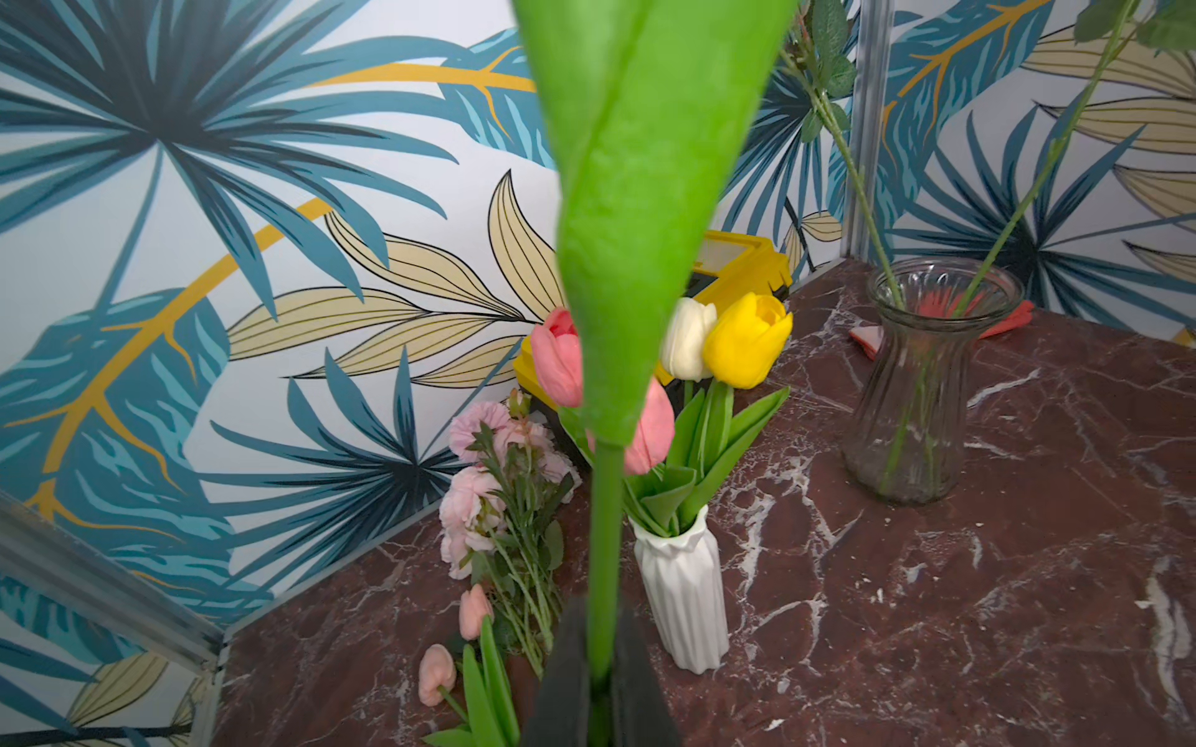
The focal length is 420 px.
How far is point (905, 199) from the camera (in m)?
0.751
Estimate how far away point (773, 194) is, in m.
0.723
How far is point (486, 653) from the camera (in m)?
0.392
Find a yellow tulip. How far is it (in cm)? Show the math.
Pixel: (745, 340)
Edges: (718, 321), (777, 357)
Size in pixels = √((777 − 718)² + (357 − 321)²) = 69 px
Physical size ≈ 3.2 cm
Depth = focal length × physical size / size in pixels = 420 × 3.2 / 69 = 19.5 cm
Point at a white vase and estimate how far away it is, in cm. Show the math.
Pixel: (679, 561)
Edges: (649, 600), (722, 586)
Size in pixels = √((722 − 649)² + (600 − 586)²) = 74 px
Physical size ≈ 5.4 cm
Depth = focal length × physical size / size in pixels = 420 × 5.4 / 74 = 30.6 cm
